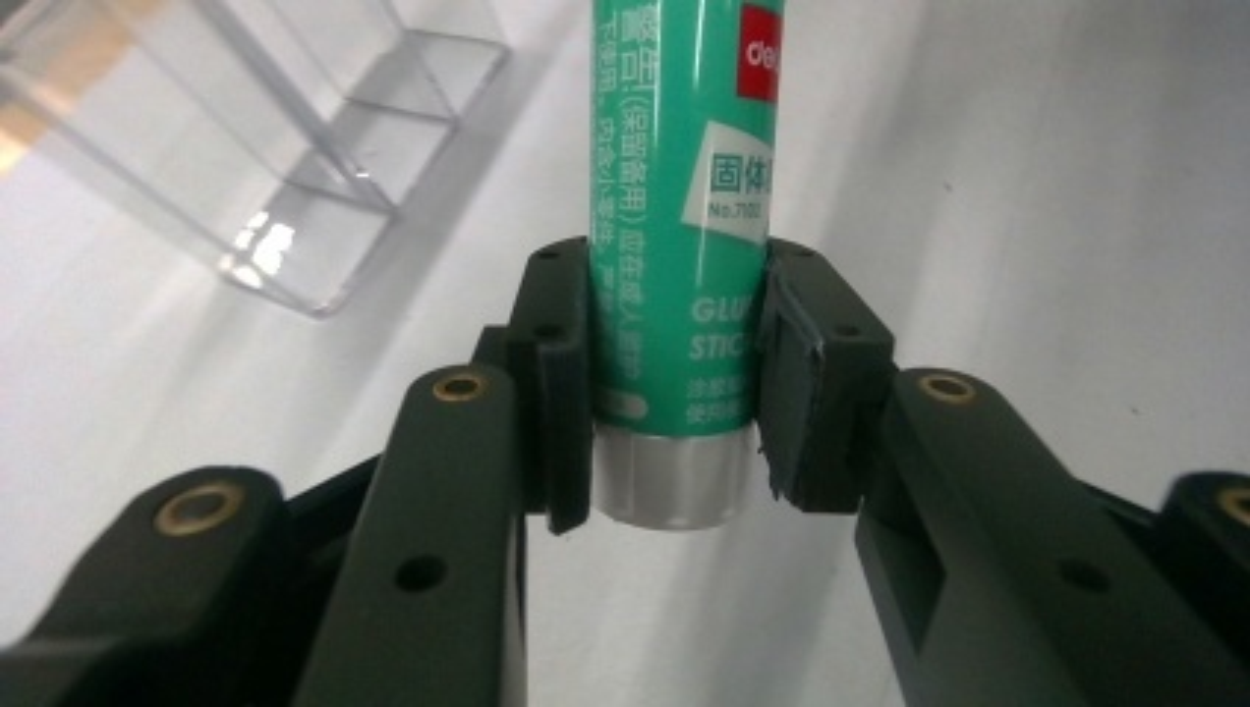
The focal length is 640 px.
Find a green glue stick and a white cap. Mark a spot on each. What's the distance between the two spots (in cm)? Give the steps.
Green glue stick: at (688, 51), depth ≈ 8.6 cm
White cap: at (670, 478), depth ≈ 10.2 cm
Offset across the image ≈ 6.1 cm
Depth offset = 10.2 − 8.6 = 1.6 cm
Total distance = √(offset across the image² + depth offset²) = √(6.1² + 1.6²) = 6.3 cm
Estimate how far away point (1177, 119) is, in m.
0.165
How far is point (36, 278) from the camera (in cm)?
25.0
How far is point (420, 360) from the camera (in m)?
0.187
